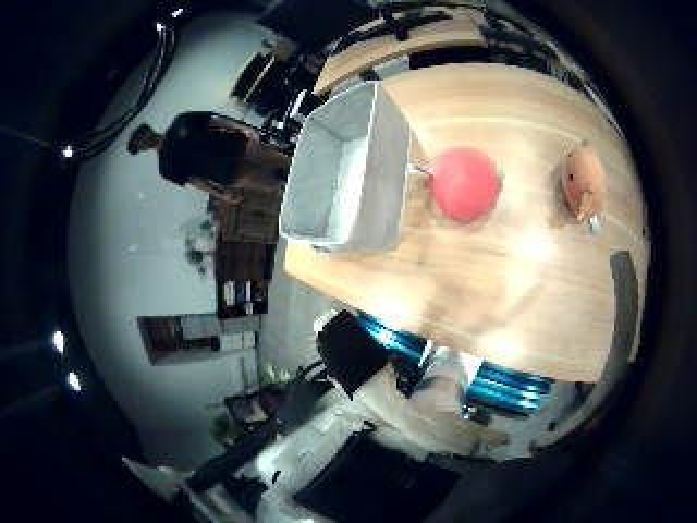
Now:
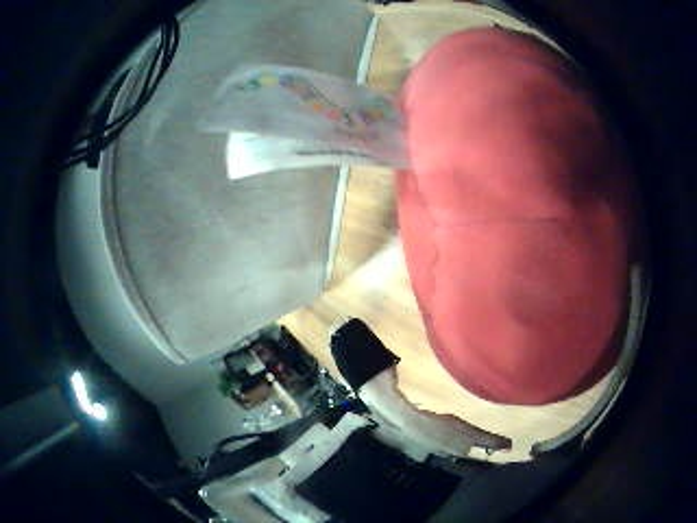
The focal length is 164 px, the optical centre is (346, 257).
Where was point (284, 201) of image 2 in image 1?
[393, 194]
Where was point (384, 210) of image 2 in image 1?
[422, 203]
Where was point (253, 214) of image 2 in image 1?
[387, 193]
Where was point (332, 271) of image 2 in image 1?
[399, 235]
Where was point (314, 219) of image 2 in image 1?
[397, 205]
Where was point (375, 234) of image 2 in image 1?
[420, 212]
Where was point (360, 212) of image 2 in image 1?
[412, 206]
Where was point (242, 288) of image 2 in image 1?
[380, 217]
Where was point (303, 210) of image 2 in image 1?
[396, 200]
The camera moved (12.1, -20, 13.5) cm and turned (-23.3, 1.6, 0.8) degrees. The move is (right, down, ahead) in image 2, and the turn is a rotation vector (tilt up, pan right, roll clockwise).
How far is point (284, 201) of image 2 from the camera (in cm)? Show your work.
Match in image 1: (393, 194)
Lens distortion: small
Corrected for the turn = (393, 194) rotated by (23.3, -1.6, -0.8) degrees = (400, 97)
Disparity in x = 400 - 284 = 116 px
Pixels from centre = 400 - 346 = 54 px
Depth = (focal length · move right - pixels from centre · move ahead) / disparity = (164 · 12.1 - 54 · 13.5) / 116 = (1984.4 - 729) / 116 = 1255.4 / 116 = 10.8 cm
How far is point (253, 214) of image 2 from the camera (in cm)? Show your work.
Match in image 1: (387, 193)
Lens distortion: too large to triangulate
Estimated depth ≈ 8.7 cm
